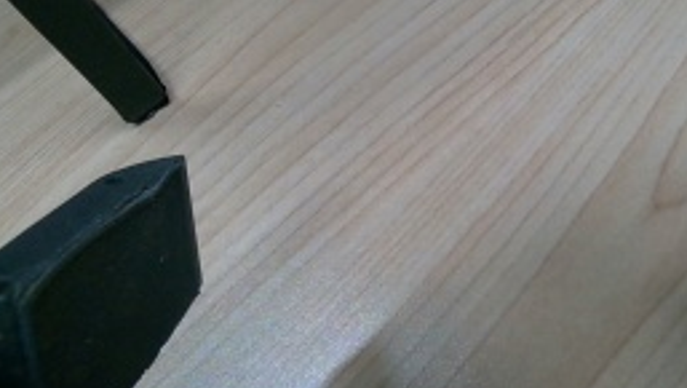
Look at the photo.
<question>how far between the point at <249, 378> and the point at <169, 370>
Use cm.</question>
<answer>2.3 cm.</answer>
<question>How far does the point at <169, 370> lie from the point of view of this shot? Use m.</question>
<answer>0.160 m.</answer>
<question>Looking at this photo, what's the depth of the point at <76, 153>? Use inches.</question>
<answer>8.4 in.</answer>
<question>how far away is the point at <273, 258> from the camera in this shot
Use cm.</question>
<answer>16.7 cm.</answer>
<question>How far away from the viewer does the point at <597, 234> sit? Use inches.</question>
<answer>5.5 in.</answer>
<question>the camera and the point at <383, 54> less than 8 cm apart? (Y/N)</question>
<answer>N.</answer>
